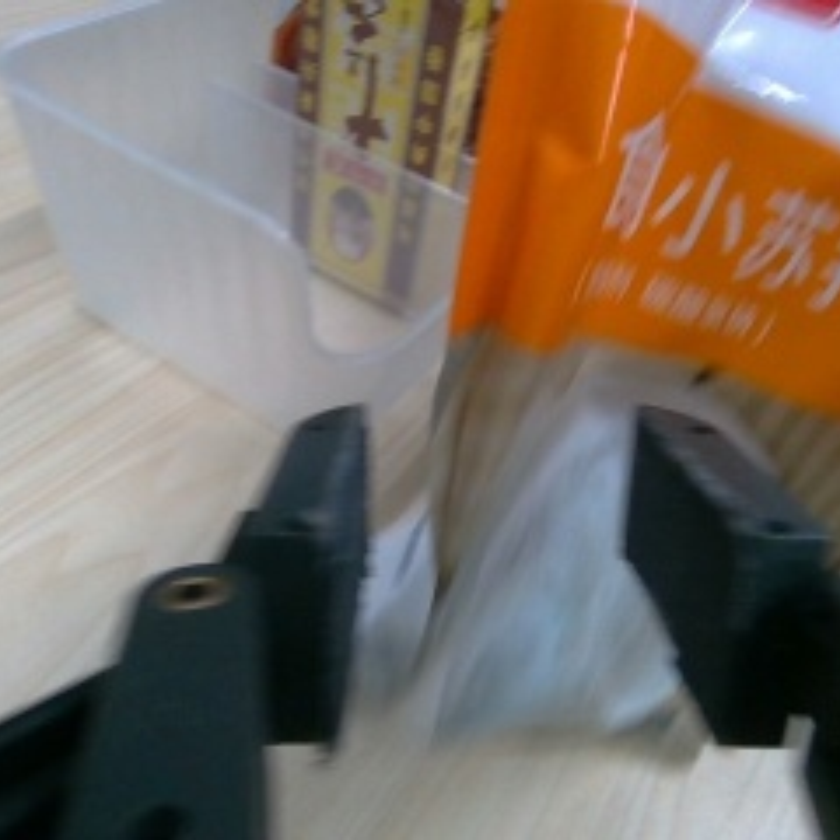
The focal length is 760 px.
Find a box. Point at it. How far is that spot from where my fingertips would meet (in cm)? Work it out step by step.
Where the fingertips would meet: at (498, 470), depth ≈ 11.4 cm
Box: at (152, 103), depth ≈ 27.9 cm
Ahead = object depth - fingertip depth = 27.9 - 11.4 = 16.5 cm
Right of the fingertips ≈ -11.4 cm
Down from the fingertips ≈ -12.5 cm
Total distance = √(ahead² + right² + down²) = √(16.5² + (-11.4)² + (-12.5)²) = 23.6 cm
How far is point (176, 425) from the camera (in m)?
0.254
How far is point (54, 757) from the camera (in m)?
0.065
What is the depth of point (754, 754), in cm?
21.3
